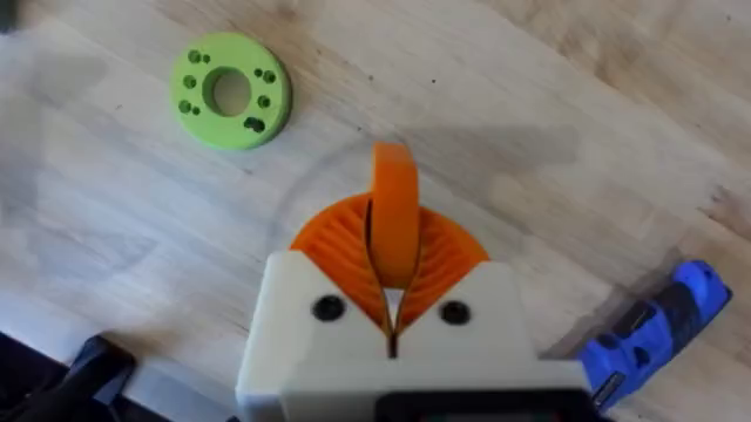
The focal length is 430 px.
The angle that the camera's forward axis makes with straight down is 10°.
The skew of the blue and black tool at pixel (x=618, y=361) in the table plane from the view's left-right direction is 43°.
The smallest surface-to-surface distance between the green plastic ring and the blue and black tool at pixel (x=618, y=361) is 12 in.
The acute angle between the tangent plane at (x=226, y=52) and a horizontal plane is 0°.
